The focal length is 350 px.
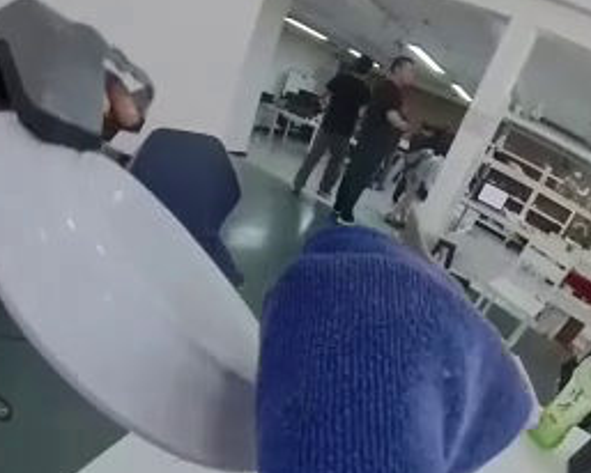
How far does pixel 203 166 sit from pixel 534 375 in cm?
251.2

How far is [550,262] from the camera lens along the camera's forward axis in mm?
2040

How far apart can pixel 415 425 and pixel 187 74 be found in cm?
206.0

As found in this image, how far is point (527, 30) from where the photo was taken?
7.947ft

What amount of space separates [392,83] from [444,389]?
3.184 m

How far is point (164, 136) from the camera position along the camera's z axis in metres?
1.334

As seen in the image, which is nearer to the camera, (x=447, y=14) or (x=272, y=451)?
(x=272, y=451)

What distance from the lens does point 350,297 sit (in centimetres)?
7.0

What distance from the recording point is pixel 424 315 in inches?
2.70

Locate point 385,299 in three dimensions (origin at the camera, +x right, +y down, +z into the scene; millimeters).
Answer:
(19, 13, 70)

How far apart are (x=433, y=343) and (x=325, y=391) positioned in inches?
1.00

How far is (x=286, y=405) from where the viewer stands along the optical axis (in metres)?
0.067

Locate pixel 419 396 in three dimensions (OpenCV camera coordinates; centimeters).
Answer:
(2.5, 3.2, 6.2)

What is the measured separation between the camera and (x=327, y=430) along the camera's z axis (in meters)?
0.061

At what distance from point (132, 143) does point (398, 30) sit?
16.022ft

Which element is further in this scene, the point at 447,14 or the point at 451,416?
the point at 447,14

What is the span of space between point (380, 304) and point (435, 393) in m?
0.023

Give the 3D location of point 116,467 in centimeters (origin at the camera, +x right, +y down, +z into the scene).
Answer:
(-18.9, 21.5, 28.5)

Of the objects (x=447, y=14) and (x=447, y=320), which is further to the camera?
(x=447, y=14)

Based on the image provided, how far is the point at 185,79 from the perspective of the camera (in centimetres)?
182.4

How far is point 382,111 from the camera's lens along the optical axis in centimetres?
292.4
